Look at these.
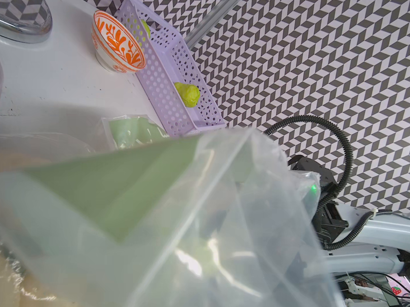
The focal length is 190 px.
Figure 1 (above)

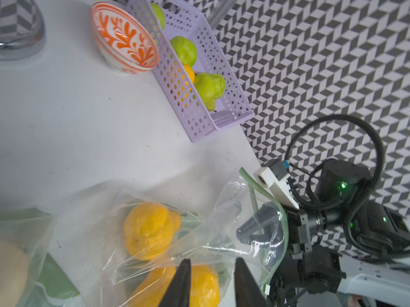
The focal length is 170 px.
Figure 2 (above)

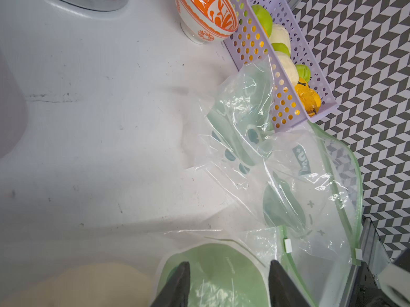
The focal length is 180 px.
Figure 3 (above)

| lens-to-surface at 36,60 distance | 7.0 in |
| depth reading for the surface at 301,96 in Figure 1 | 27.2 in |
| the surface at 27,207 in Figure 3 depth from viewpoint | 5.4 in |
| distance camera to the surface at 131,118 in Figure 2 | 12.5 in |
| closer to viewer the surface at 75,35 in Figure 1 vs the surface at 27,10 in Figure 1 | the surface at 27,10 in Figure 1 |
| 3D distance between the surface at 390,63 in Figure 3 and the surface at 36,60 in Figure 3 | 28.4 in |
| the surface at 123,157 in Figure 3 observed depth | 7.3 in |
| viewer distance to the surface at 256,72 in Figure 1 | 28.8 in |
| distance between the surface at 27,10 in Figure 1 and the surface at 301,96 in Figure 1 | 27.9 in |
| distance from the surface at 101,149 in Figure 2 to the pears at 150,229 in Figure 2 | 5.4 in |
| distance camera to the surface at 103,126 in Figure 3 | 7.4 in |
